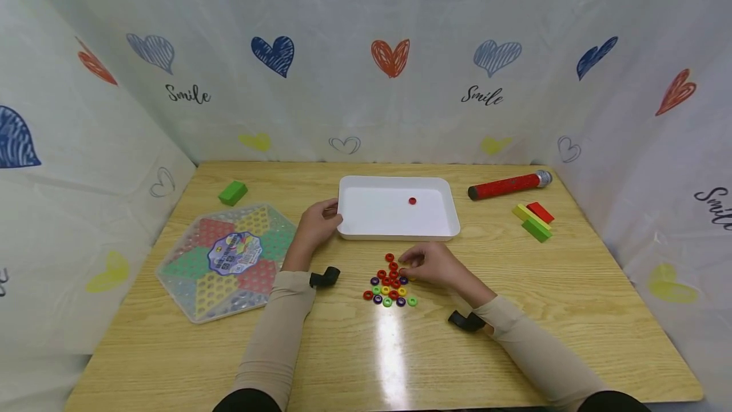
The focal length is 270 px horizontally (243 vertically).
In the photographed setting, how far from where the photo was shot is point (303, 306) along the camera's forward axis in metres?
0.45

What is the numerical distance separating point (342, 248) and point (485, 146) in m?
0.48

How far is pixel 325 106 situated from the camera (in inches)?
22.64

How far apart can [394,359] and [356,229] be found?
284 millimetres

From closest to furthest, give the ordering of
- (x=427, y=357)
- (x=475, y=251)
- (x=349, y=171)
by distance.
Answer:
1. (x=427, y=357)
2. (x=475, y=251)
3. (x=349, y=171)

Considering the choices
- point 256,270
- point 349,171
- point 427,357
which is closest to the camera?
point 427,357

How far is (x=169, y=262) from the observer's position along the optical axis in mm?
523

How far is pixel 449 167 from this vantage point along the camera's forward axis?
765 millimetres

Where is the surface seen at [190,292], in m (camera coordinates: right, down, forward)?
(-0.322, 0.173, 0.481)

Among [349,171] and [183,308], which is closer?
[183,308]

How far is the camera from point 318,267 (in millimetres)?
548

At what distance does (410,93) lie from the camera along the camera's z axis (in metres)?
0.56

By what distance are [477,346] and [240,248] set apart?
0.49 meters

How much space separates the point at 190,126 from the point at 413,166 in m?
0.56

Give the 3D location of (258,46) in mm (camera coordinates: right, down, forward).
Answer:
(-196, -315, 472)

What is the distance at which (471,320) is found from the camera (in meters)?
0.46

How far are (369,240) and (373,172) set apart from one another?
225mm

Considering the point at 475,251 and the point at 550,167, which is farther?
the point at 550,167

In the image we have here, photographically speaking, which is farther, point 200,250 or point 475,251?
point 475,251

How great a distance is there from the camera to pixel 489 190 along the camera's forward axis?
0.68 metres

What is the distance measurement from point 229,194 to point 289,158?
197mm

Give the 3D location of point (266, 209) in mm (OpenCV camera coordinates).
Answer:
(-236, 8, 616)

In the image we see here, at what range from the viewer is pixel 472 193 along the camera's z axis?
2.221 ft
